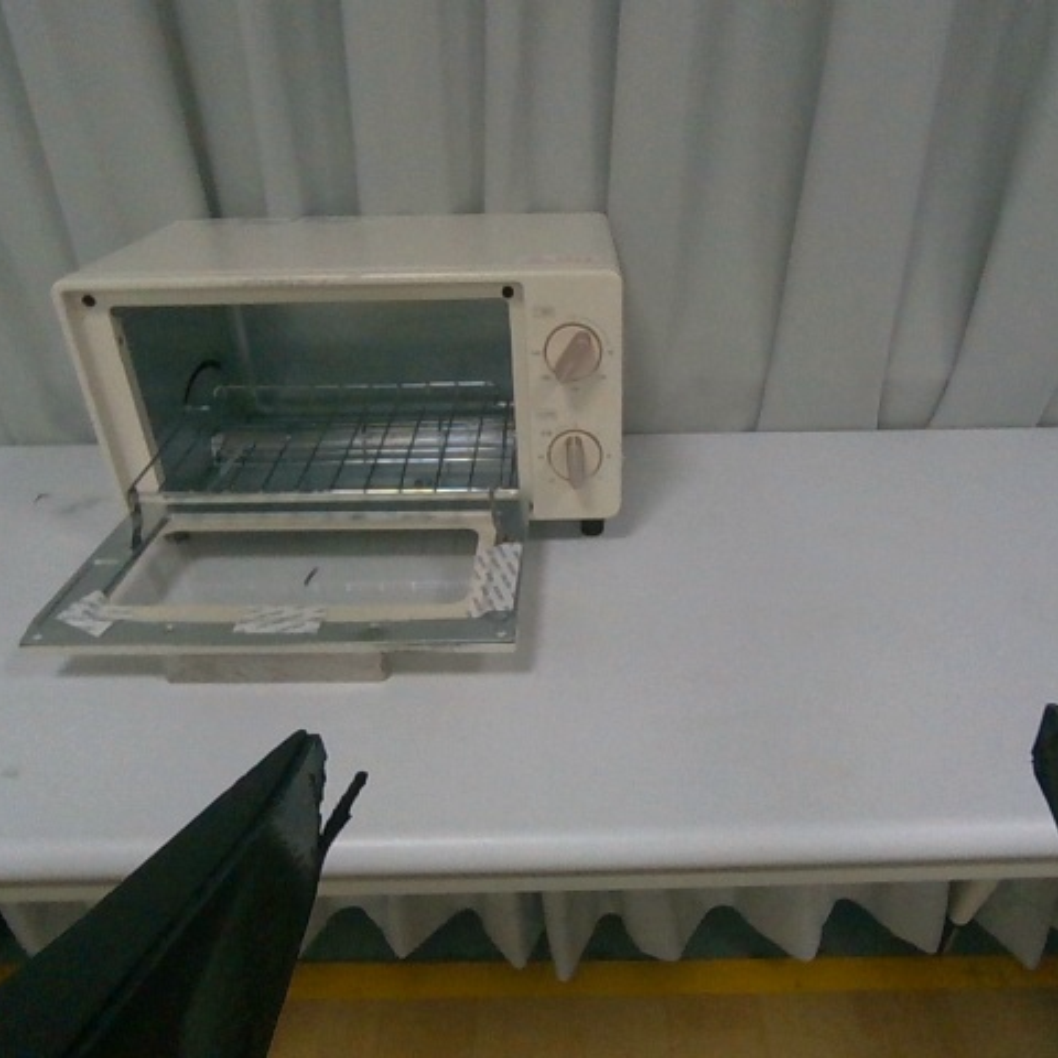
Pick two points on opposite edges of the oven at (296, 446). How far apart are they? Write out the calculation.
True size ≈ 35.2 cm
Edges: (102, 446), (620, 446)
Size in pixels = 620 - 102 = 518 px
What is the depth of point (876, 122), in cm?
66.0
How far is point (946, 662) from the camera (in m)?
0.536
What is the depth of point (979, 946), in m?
0.991
